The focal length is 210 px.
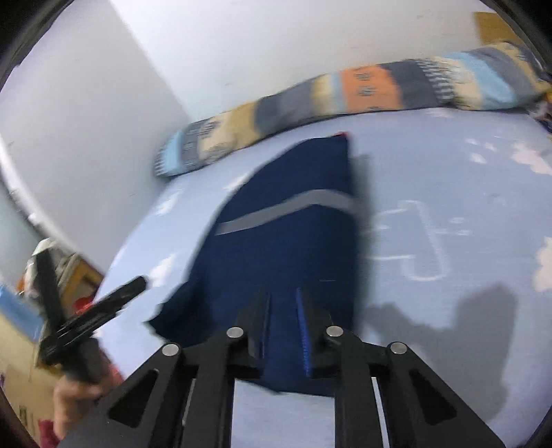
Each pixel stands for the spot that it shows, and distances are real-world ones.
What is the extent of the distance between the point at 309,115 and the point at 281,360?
621 mm

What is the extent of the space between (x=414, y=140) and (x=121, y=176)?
1.084 m

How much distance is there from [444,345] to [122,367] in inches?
18.99

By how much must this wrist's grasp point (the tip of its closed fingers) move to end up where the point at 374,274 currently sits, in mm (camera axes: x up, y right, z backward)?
(-5, 101, -80)

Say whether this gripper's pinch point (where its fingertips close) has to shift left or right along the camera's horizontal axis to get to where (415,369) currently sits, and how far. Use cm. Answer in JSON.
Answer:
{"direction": "right", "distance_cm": 4.6}

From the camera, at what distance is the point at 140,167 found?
0.853 meters

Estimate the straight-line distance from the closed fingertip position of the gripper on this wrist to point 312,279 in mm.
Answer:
70

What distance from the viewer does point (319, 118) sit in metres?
0.570

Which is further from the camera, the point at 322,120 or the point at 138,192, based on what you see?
the point at 138,192

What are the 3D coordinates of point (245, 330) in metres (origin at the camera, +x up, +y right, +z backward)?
(-0.038, -0.013, -0.079)

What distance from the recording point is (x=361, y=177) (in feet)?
1.069

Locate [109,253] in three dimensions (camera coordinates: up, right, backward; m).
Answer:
(-0.072, -0.703, -0.682)

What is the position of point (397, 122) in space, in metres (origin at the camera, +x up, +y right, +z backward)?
(0.277, 0.290, -0.411)

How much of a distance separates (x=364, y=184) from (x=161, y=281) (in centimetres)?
41.2

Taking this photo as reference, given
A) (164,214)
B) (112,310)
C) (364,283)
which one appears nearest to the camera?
(112,310)

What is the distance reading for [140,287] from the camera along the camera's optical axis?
0.180 m

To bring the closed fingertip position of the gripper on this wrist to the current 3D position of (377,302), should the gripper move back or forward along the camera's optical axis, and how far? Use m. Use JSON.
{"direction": "forward", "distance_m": 0.059}

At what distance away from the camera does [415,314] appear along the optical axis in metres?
0.161

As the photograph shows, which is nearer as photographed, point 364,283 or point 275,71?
point 364,283

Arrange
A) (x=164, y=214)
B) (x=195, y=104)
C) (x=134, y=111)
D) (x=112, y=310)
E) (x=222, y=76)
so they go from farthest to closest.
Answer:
1. (x=195, y=104)
2. (x=222, y=76)
3. (x=134, y=111)
4. (x=164, y=214)
5. (x=112, y=310)

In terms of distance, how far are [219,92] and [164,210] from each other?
81.8cm

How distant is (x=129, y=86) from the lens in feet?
2.414

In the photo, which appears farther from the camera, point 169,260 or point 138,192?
point 138,192

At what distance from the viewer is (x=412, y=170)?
0.283 m

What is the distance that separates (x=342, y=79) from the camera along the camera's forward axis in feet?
1.568

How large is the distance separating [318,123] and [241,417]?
2.265 feet

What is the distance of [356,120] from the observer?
498 mm
